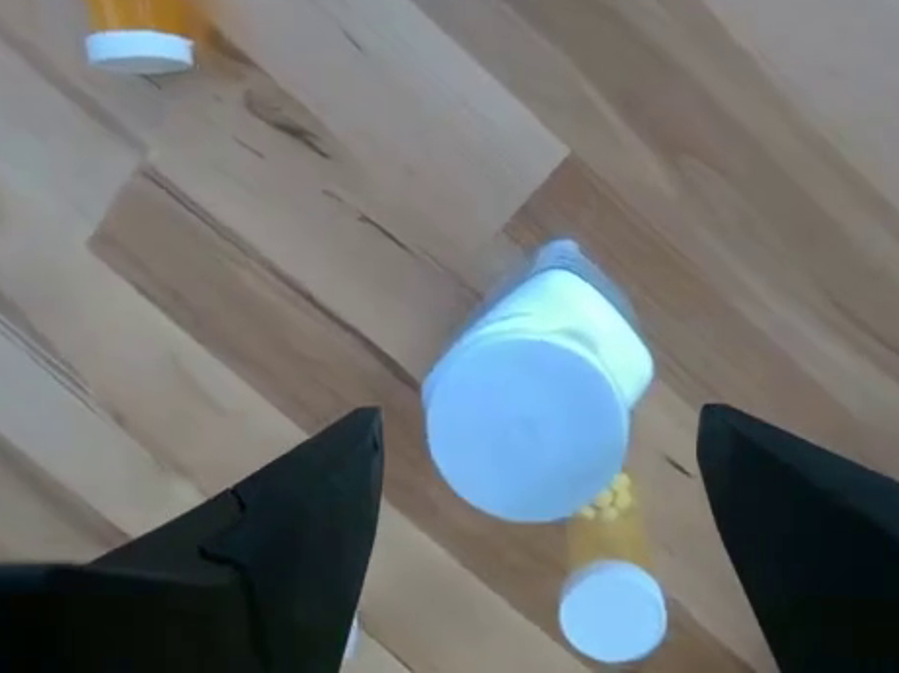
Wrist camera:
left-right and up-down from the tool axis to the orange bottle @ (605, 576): 19 mm right, 59 mm down
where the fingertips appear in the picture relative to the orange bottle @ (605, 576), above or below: above
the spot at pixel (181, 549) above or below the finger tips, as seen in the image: below
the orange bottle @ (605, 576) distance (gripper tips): 69 mm
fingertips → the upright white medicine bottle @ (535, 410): 6 mm
